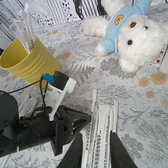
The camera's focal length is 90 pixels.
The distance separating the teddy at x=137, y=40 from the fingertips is 23.0 centimeters.
